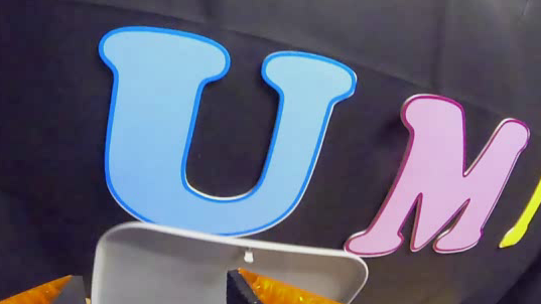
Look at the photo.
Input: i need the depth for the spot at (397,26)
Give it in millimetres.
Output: 408 millimetres.
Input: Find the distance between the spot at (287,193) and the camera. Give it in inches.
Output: 17.5 inches.
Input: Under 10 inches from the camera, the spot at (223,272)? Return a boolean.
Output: True
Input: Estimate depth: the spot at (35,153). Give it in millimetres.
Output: 363 millimetres.
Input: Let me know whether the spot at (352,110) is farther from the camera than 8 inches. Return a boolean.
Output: True
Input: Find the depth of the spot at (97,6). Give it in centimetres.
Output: 31.4 centimetres.
